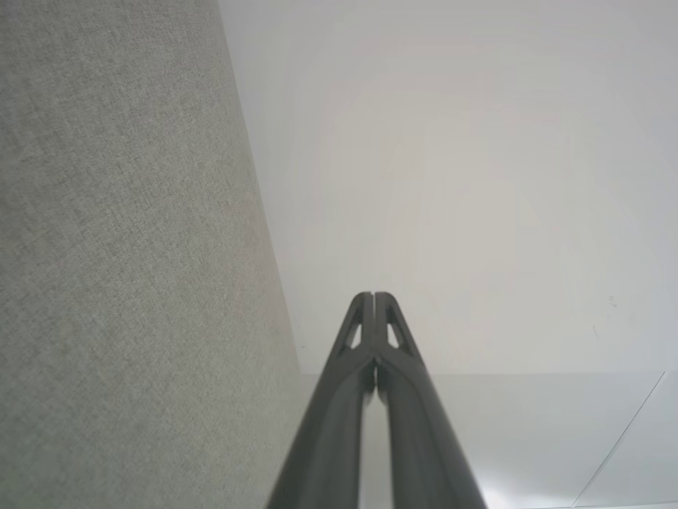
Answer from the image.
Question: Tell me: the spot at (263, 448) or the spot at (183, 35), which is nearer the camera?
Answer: spot at (183, 35)

